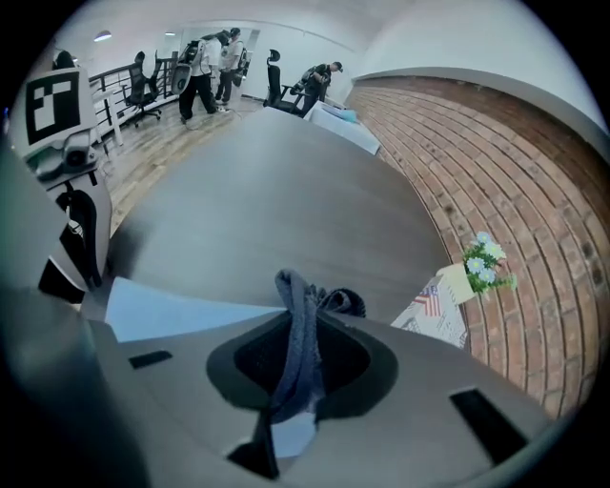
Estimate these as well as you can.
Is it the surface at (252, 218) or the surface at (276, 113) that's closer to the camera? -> The surface at (252, 218) is the nearer one.
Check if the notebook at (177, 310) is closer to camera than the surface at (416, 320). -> yes
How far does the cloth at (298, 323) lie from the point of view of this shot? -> Approximately 3.6 inches.
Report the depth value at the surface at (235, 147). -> Looks like 9.8 inches.
